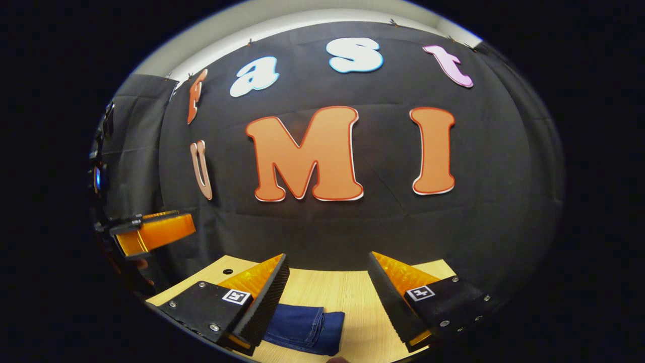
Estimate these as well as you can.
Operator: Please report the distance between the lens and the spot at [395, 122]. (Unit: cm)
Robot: 39.6
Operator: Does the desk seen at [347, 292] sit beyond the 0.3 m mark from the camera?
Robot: Yes.
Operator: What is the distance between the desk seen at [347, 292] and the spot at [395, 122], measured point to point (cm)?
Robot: 65.3
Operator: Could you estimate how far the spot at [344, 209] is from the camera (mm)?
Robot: 496
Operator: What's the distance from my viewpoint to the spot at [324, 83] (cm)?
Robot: 40.0
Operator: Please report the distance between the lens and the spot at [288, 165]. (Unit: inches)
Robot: 18.9
